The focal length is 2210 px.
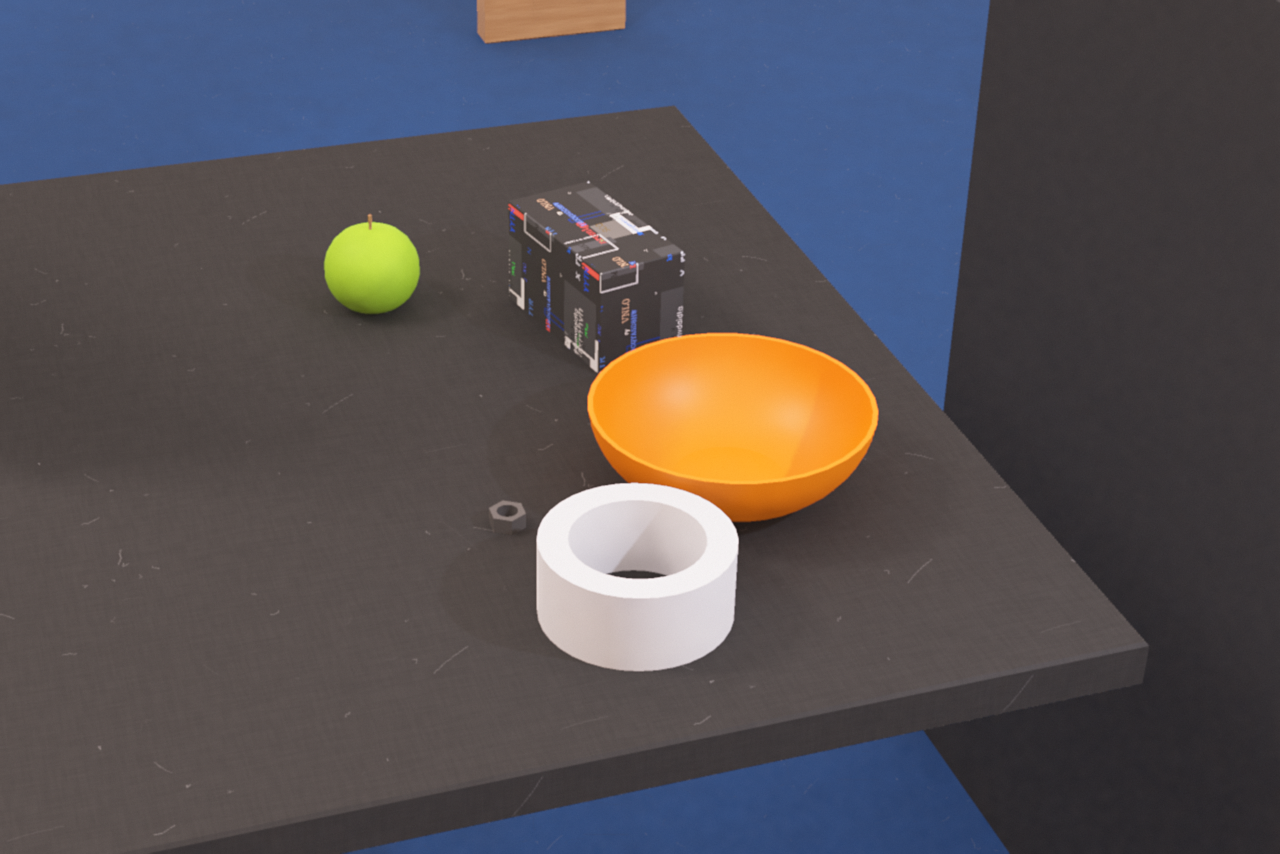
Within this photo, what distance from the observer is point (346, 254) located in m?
1.469

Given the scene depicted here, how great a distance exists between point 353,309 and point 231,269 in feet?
0.386

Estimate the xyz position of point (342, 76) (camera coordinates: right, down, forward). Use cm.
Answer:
(-49.4, -58.2, 366.3)

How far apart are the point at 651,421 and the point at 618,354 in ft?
0.306

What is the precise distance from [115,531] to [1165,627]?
2.872 ft

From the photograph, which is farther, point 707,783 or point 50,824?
point 707,783

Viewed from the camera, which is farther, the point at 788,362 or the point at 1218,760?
the point at 1218,760

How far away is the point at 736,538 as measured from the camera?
1200mm

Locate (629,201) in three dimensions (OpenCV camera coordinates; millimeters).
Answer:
(-8, -170, 1661)

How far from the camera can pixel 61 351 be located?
1.449 meters

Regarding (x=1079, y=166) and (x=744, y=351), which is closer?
(x=744, y=351)

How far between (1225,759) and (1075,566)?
0.511m

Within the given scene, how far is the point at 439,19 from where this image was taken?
389.0 centimetres

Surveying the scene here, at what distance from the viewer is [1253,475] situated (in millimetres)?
1606

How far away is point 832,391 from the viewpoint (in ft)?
4.442

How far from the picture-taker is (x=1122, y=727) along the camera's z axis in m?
1.854

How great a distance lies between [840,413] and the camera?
1.346 meters
